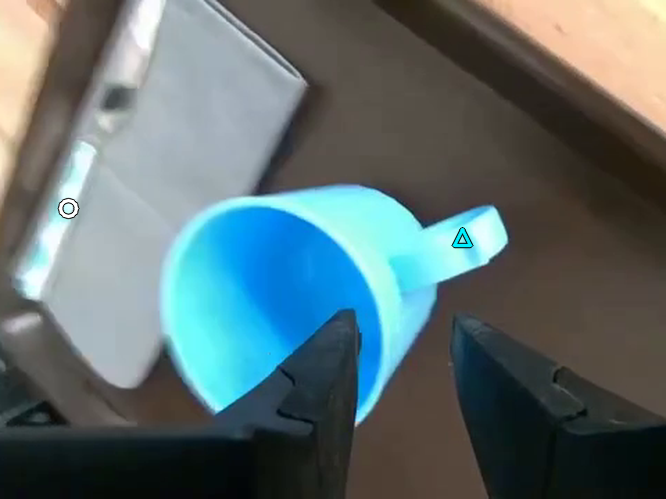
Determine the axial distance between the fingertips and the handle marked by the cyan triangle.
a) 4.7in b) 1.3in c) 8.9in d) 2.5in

b)

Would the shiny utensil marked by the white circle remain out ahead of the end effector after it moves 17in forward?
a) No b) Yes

a)

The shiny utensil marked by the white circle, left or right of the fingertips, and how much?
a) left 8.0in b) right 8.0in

a)

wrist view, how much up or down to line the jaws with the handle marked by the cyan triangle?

Up 0.4in

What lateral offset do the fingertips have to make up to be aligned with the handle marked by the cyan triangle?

Right 0.7in

